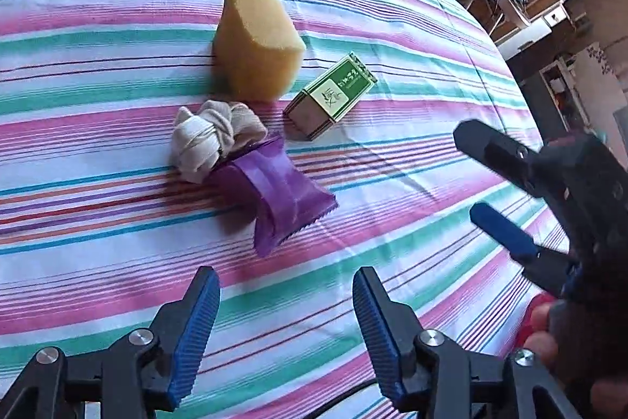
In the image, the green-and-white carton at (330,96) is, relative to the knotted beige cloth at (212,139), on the right.
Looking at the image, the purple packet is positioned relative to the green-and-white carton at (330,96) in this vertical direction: down.
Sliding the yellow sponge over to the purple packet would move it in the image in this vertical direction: down.
